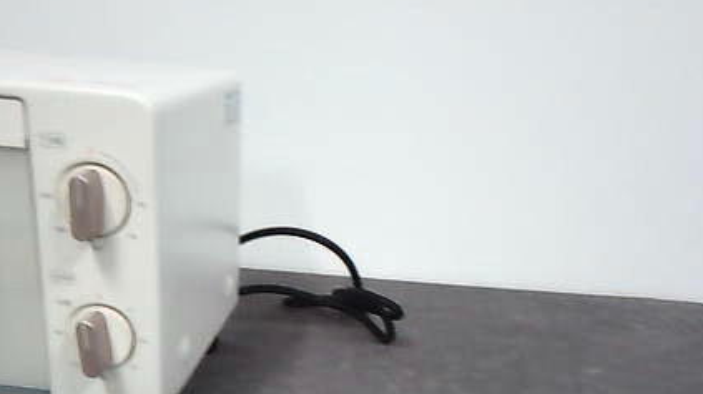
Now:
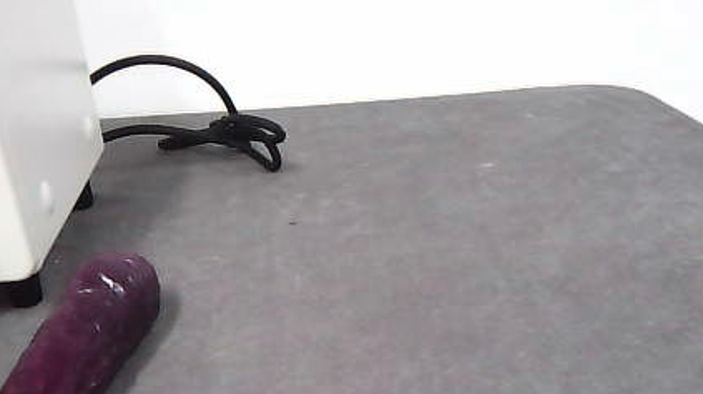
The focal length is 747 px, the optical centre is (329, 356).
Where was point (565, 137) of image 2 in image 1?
[674, 354]
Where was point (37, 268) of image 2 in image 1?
out of view
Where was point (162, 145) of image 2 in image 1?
[286, 303]
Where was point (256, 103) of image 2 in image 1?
[377, 274]
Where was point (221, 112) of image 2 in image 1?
[345, 277]
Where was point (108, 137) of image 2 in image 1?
[242, 292]
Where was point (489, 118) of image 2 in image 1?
[598, 323]
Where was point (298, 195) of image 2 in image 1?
[406, 371]
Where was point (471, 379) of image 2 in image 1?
out of view
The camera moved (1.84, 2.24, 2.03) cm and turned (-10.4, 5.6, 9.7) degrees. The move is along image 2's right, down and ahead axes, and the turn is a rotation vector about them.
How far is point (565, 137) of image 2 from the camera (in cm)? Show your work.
Same point in image 1: (674, 354)
Lens distortion: small
With the camera's turn undone = (674, 354) rotated by (10.4, -5.6, -9.7) degrees = (580, 168)
Parallax in y = 168 - 137 = 31 px
Pixels from centre = 168 - 356 = -188 px
Depth = (focal length * move down - pixels from centre * move ahead) / parallax = (747 * 2.24 - (-188) * 2.03) / 31 = (1673.28 - (-381.64)) / 31 = 2054.92 / 31 = 66.3 cm
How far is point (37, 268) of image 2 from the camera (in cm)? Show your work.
Same point in image 1: out of view, so can't triangulate
Depth by eye: about 40.2 cm
